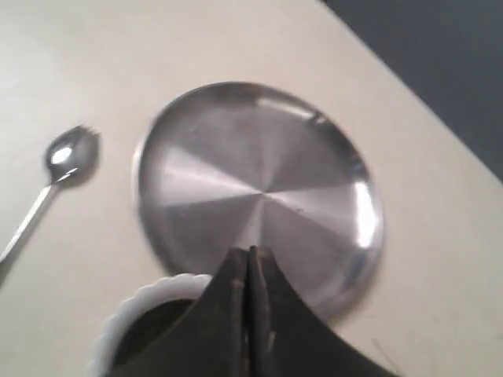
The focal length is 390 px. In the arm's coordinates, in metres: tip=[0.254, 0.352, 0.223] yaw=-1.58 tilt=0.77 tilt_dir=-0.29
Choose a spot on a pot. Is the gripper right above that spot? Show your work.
Pot: pixel (150, 302)
Where the gripper would land: (178, 303)
Gap right in the picture: about -0.021 m
Gap up in the picture: about 0.000 m
Picture right, in the arm's axes = (cos(yaw), sin(yaw)) = (cos(-1.58), sin(-1.58)) = (-0.009, -1.000)
Picture up, in the arm's axes = (-sin(yaw), cos(yaw)) = (1.000, -0.009)
Move = gap right * picture right + gap up * picture up = -0.021 * (-0.009, -1.000) + 0.000 * (1.000, -0.009) = (0.000, 0.021) m
Goal = tip + move = (0.254, 0.352) + (0.000, 0.021) = (0.254, 0.373) m
Distance to move = sqrt(0.000^2 + 0.021^2) = 0.021 m
Lined up (within 0.02 m)? 0.021 >= 0.02, so no
